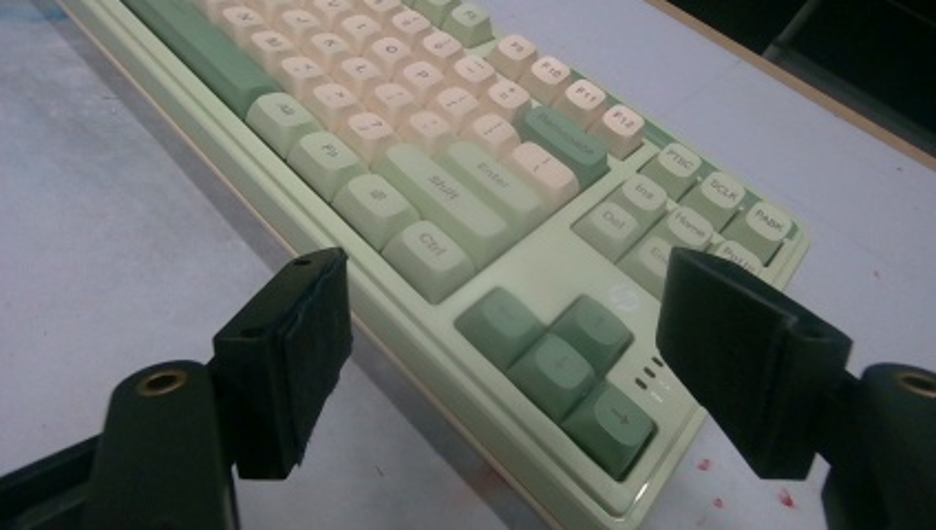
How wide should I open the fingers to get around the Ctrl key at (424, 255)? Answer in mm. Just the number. 22
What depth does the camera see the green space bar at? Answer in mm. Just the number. 164
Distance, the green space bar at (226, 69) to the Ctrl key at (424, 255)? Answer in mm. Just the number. 100
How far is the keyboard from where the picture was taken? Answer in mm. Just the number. 165
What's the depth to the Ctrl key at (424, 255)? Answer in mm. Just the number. 135
